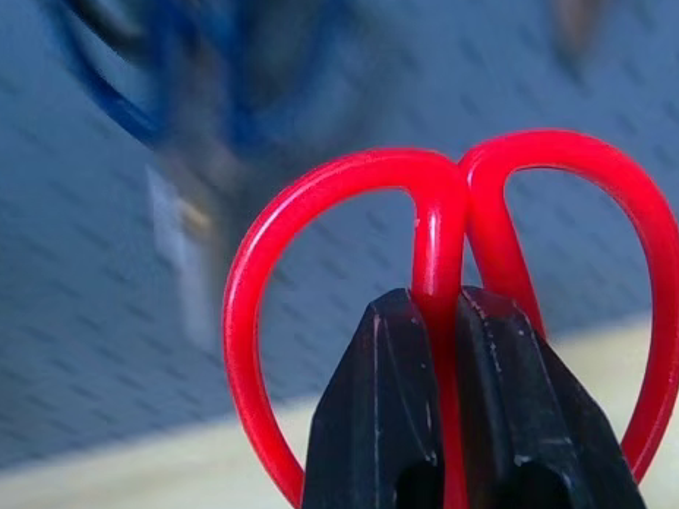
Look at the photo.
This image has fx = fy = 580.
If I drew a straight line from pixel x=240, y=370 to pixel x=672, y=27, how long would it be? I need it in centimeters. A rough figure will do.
23

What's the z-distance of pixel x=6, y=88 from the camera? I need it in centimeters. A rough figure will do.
21

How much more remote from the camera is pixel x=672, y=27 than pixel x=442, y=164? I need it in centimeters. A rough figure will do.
13

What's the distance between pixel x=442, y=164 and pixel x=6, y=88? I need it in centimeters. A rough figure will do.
18

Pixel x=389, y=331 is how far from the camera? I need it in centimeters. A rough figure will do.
8

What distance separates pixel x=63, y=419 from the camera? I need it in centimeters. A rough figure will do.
33

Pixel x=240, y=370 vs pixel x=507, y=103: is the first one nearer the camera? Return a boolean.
true

